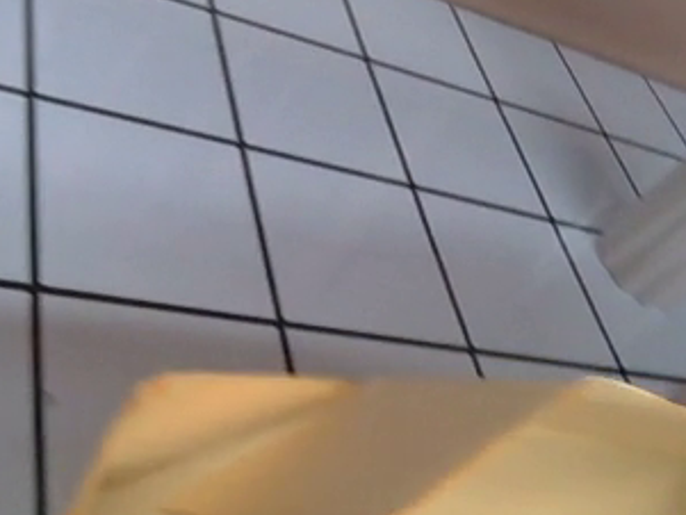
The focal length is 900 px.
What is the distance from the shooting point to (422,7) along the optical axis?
0.612m

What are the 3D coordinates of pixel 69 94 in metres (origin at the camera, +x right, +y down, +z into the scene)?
(-0.118, -0.070, 0.378)

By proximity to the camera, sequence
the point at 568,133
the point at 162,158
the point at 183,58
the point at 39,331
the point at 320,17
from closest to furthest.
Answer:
the point at 39,331 < the point at 162,158 < the point at 183,58 < the point at 320,17 < the point at 568,133

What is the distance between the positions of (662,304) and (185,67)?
295mm

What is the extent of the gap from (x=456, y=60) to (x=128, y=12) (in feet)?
0.770

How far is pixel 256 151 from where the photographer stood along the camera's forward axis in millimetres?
422

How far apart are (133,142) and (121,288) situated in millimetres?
80

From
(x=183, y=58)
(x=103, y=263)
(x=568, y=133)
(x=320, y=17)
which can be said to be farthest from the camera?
(x=568, y=133)

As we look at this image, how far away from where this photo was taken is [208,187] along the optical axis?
1.275ft

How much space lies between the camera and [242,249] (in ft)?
1.235

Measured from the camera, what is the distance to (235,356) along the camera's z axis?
0.338 metres

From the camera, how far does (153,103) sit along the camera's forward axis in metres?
0.404

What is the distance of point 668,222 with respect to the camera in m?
0.495

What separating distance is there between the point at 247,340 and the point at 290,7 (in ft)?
0.813

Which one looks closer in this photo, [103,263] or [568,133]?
[103,263]

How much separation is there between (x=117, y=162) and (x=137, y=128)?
26 mm

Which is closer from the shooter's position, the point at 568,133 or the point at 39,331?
the point at 39,331

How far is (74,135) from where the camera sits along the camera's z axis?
36.4 cm

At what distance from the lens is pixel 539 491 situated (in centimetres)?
21.4

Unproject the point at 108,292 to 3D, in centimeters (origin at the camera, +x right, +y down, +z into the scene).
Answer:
(-8.6, 1.3, 32.4)

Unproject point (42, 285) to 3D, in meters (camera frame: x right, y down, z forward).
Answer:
(-0.106, 0.010, 0.310)

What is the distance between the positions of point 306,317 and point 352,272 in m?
0.042

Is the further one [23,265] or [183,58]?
[183,58]
